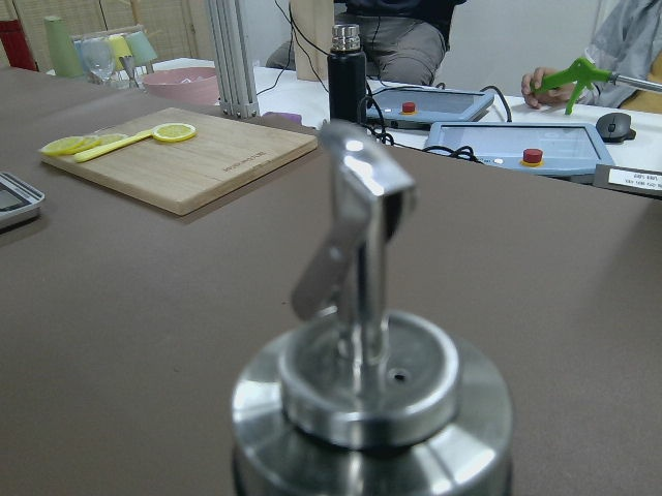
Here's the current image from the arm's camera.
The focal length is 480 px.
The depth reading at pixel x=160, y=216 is 20.4 inches.
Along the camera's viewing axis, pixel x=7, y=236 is 19.6 inches out.
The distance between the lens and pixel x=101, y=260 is 17.6 inches.
